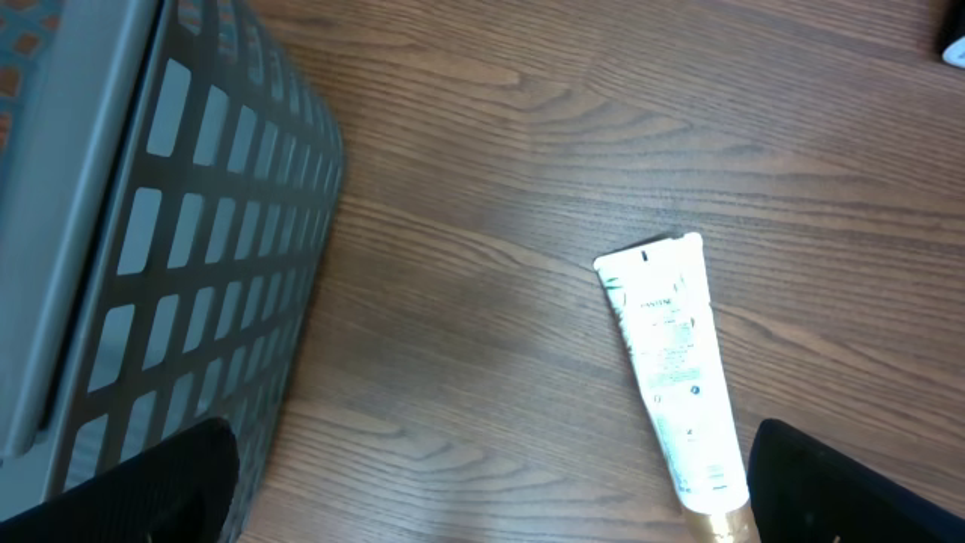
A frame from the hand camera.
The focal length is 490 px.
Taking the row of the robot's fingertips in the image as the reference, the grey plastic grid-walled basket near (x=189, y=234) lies above it.
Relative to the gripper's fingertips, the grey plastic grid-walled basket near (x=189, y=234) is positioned 10.1 cm to the left, 1.0 cm up and 8.5 cm forward.
